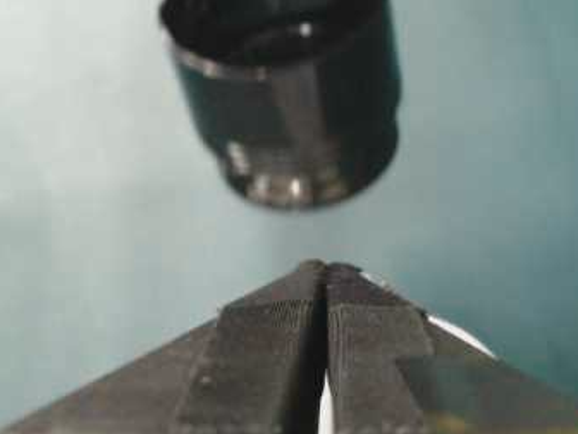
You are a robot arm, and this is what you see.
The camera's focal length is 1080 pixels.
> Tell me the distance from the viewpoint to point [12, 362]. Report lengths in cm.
approximately 43.0 centimeters
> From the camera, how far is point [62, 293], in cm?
approximately 44.8 centimeters
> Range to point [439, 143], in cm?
approximately 46.2 centimeters
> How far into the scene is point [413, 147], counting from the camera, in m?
approximately 0.463 meters
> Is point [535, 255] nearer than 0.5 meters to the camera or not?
yes
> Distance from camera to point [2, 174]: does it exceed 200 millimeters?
yes
